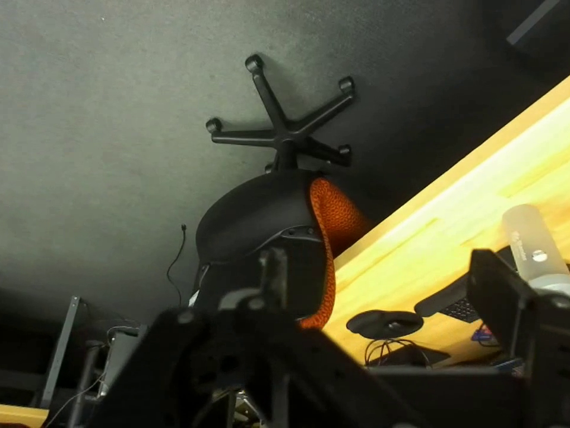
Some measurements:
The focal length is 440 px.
Where along the depth axis is the point at (60,168), counting from the camera? Use a full sentence.
Answer: The z-distance from the camera to the point at (60,168) is 2.10 meters.
What's the distance to the point at (116,214) from the camera position? Use a full sentence.
Answer: The scene depth at the point at (116,214) is 2.37 meters.
The point at (271,271) — depth? Use a full sentence.
Answer: Relative to the camera, the point at (271,271) sits at a depth of 0.14 meters.
